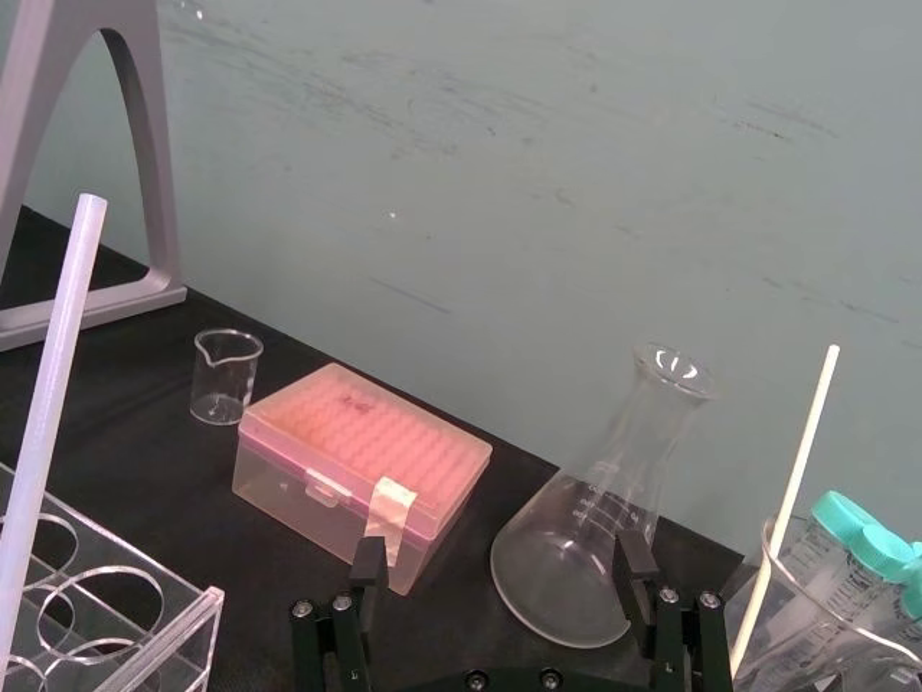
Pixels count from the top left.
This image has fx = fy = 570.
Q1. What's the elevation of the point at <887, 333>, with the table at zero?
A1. 136 mm

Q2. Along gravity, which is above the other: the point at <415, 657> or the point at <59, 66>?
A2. the point at <59, 66>

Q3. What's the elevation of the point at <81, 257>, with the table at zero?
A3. 160 mm

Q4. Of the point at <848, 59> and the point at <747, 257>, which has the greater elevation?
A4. the point at <848, 59>

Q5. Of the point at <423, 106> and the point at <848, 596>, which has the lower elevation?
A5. the point at <848, 596>

